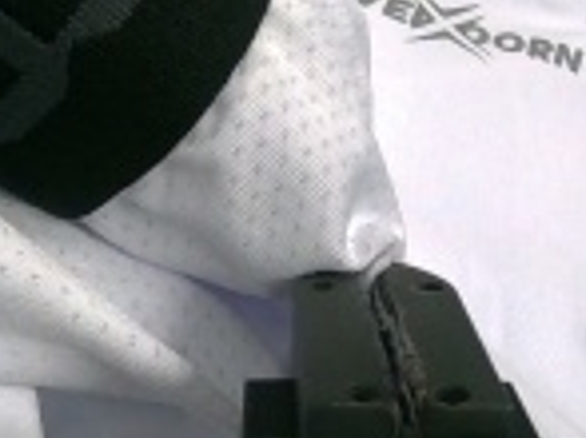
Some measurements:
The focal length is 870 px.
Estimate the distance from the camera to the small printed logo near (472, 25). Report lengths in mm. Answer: about 225 mm
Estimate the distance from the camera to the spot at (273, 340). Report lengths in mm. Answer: about 116 mm
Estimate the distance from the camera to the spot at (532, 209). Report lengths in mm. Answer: about 197 mm
